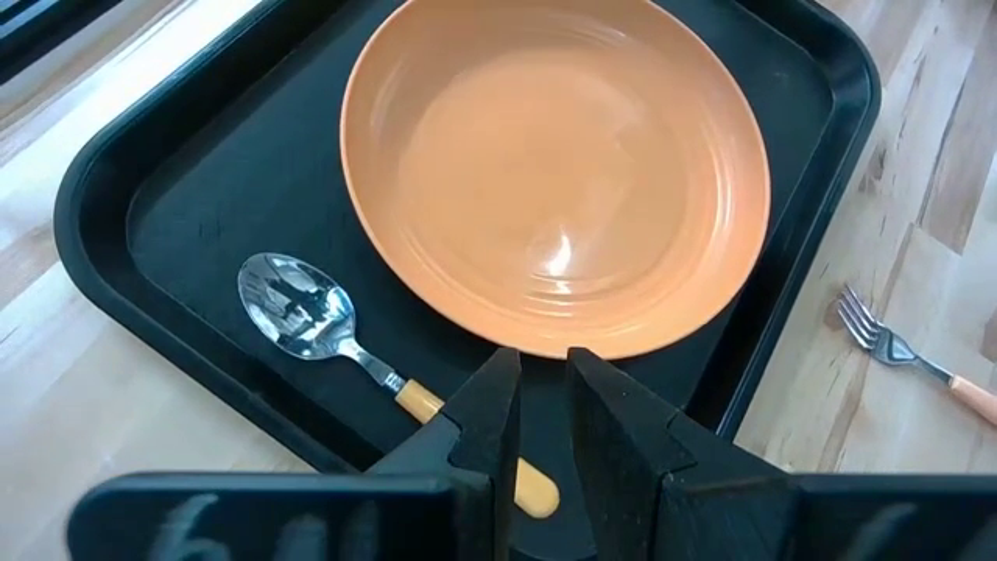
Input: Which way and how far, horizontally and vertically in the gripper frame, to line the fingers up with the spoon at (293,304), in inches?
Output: 4.5 inches left, 1.5 inches down
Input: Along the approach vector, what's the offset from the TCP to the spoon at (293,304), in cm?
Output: 13.3 centimetres
